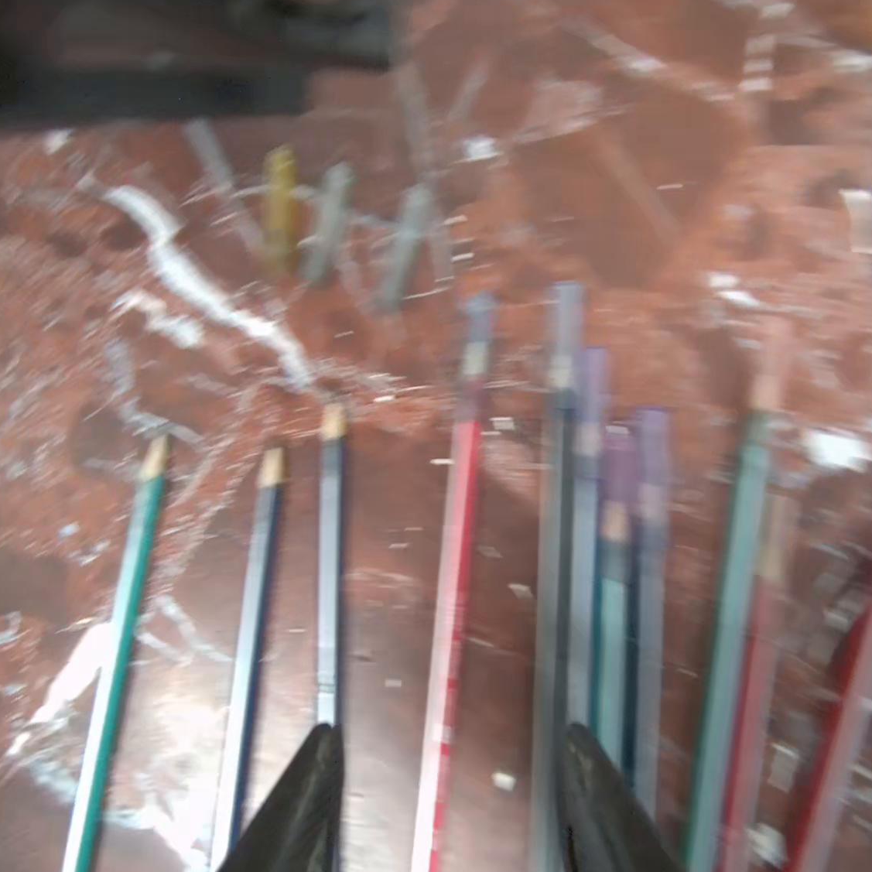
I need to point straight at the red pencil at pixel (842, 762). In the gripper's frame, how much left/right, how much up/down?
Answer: right 4.9in, down 2.7in
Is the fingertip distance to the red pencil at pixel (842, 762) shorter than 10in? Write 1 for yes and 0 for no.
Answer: 1
